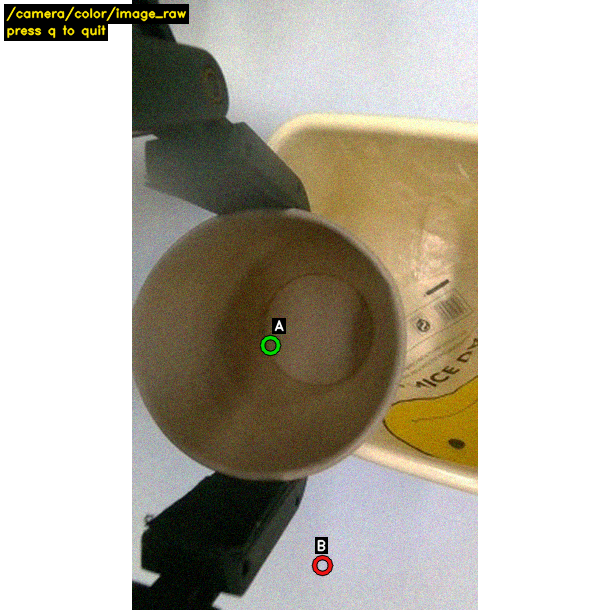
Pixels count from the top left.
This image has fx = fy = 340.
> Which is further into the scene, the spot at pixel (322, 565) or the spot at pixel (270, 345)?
spot at pixel (322, 565)
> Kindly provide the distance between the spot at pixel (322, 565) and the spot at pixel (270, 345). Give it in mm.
262
